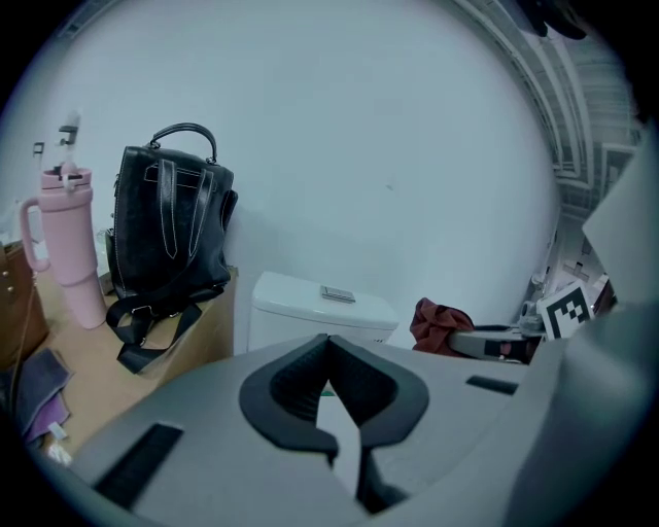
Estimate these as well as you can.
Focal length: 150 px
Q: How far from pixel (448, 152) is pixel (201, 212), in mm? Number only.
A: 797
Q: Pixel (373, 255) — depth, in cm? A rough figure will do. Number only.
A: 52
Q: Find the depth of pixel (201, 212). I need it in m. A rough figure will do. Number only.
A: 0.24
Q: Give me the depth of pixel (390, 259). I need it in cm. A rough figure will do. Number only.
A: 53
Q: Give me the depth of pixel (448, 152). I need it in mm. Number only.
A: 438
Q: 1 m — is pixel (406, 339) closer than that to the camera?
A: yes
